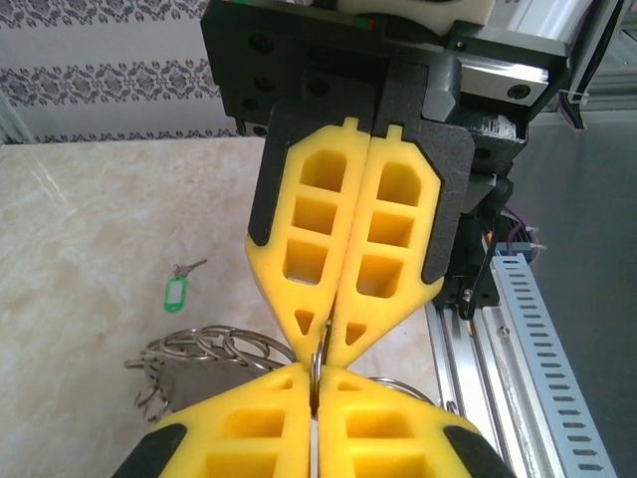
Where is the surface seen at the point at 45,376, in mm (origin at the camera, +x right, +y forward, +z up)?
(-278, 403, -140)

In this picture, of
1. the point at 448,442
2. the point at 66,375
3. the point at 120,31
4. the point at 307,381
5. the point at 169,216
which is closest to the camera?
the point at 448,442

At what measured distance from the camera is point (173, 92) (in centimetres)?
69.8

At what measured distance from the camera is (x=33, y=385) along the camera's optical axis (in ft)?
1.307

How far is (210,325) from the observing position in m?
0.434

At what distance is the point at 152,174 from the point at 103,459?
0.414 meters

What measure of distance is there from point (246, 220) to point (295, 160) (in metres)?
0.448

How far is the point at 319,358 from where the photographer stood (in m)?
0.093

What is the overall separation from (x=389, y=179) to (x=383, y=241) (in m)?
0.017

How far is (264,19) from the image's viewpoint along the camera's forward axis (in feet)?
0.346

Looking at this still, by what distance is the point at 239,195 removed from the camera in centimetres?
57.6

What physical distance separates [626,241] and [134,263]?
61.3 centimetres

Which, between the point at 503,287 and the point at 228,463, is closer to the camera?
the point at 228,463

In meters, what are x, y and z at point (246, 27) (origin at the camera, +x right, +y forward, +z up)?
(-0.017, 0.104, 0.057)

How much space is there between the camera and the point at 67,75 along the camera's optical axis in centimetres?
68.2

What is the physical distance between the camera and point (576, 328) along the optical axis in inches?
15.87

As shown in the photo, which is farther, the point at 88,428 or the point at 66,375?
the point at 66,375

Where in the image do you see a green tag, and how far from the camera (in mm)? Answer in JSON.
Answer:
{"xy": [176, 293], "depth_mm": 465}
